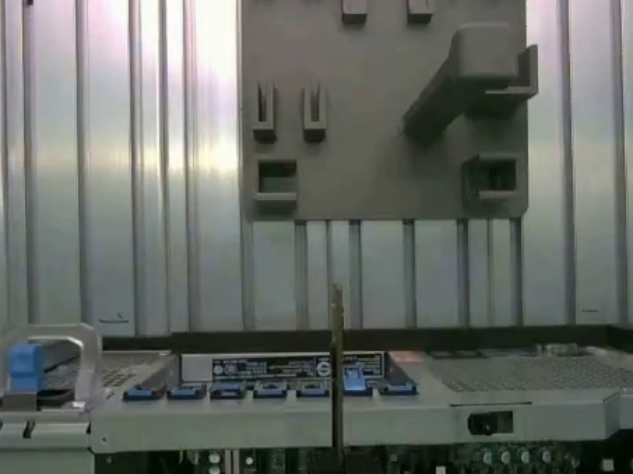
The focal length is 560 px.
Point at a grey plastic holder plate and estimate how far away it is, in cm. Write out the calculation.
Pixel: (343, 53)
Edge pixels: (241, 71), (536, 68)
Apparent size = sqrt((536 - 241)^2 + (71 - 68)^2) = 295 px
True size: about 20.4 cm
Depth = focal length * true size / apparent size = 560 * 20.4 / 295 = 38.7 cm
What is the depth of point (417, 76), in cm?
40.1
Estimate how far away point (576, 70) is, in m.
0.409
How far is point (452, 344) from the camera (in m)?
0.389
